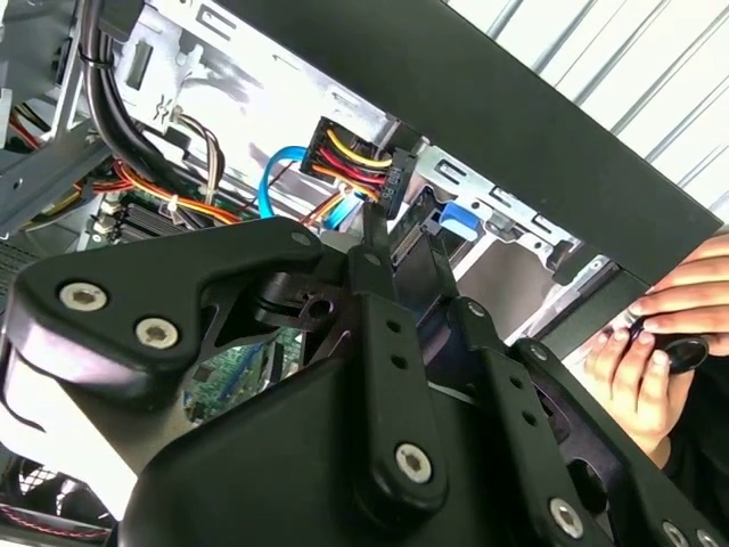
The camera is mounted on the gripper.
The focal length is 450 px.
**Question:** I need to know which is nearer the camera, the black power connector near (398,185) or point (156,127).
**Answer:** The black power connector near (398,185)

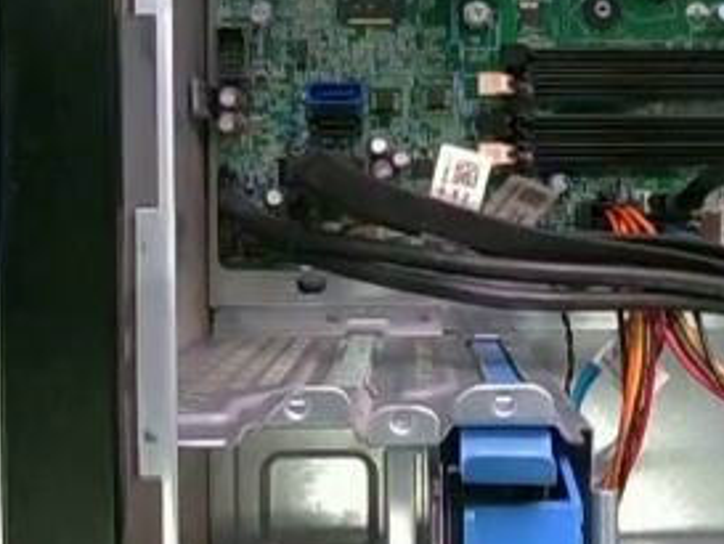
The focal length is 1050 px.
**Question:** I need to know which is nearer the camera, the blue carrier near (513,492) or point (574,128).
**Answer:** The blue carrier near (513,492)

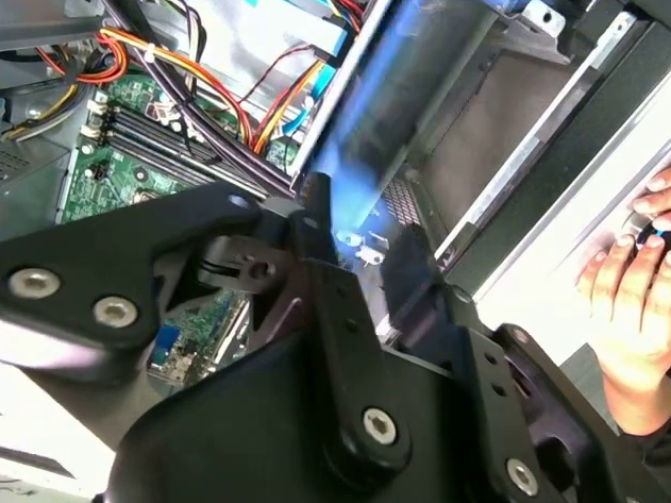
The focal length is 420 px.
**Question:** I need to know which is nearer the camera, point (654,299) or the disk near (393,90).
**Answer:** The disk near (393,90)

